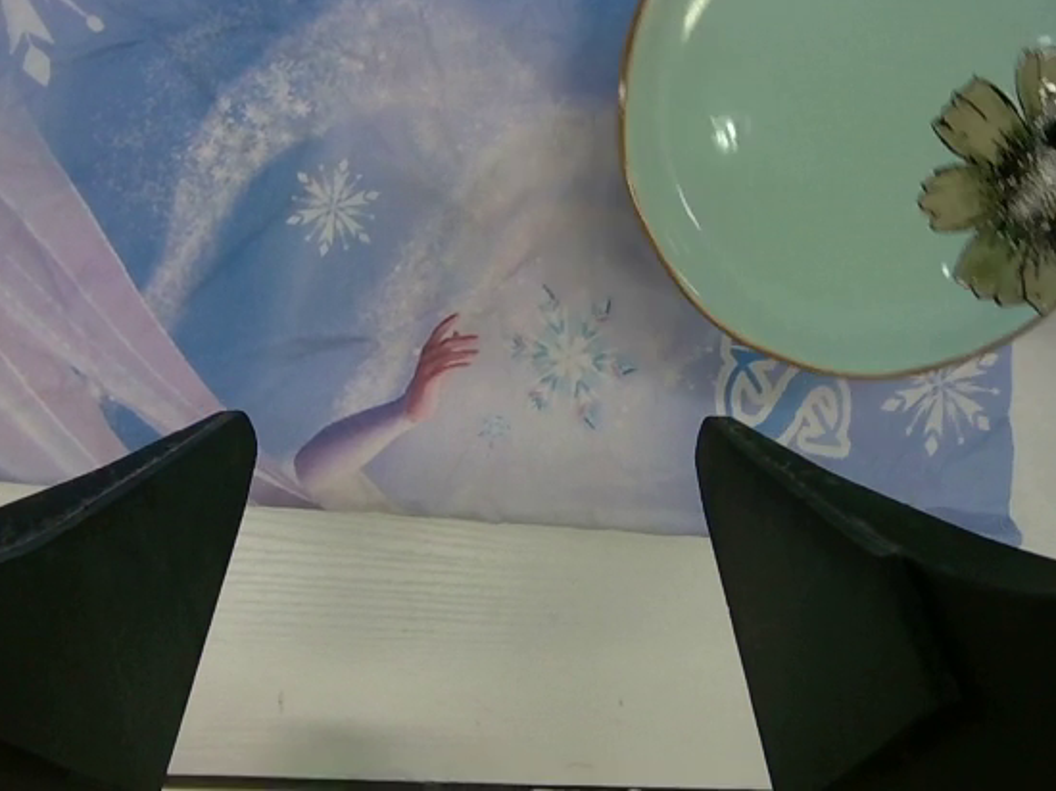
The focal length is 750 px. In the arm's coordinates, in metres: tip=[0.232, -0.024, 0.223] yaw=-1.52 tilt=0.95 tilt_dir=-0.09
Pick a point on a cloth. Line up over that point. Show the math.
Cloth: pixel (239, 127)
Going straight down, the gripper lands at: (405, 401)
Gap right in the image ≈ -0.079 m
Gap up in the image ≈ 0.125 m
Image right, in the arm's axes = (cos(yaw), sin(yaw)) = (cos(-1.52), sin(-1.52)) = (0.051, -0.999)
Image up, in the arm's axes = (-sin(yaw), cos(yaw)) = (0.999, 0.051)
Move = gap right × image right + gap up × image up = -0.079 × (0.051, -0.999) + 0.125 × (0.999, 0.051) = (0.121, 0.085) m
New position = tip + move = (0.232, -0.024) + (0.121, 0.085) = (0.353, 0.061) m
Distance to move = √(0.121² + 0.085²) = 0.148 m
Lined up before moving (within 0.02 m)? 0.148 ≥ 0.02, so no
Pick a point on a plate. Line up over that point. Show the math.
Plate: pixel (841, 33)
Going straight down, the gripper lands at: (405, 401)
Gap right in the image ≈ 0.150 m
Gap up in the image ≈ 0.139 m
Image right, in the arm's axes = (cos(yaw), sin(yaw)) = (cos(-1.52), sin(-1.52)) = (0.051, -0.999)
Image up, in the arm's axes = (-sin(yaw), cos(yaw)) = (0.999, 0.051)
Move = gap right × image right + gap up × image up = 0.150 × (0.051, -0.999) + 0.139 × (0.999, 0.051) = (0.147, -0.143) m
New position = tip + move = (0.232, -0.024) + (0.147, -0.143) = (0.379, -0.167) m
Distance to move = √(0.147² + (-0.143)²) = 0.205 m
Lined up before moving (within 0.02 m)? 0.205 ≥ 0.02, so no
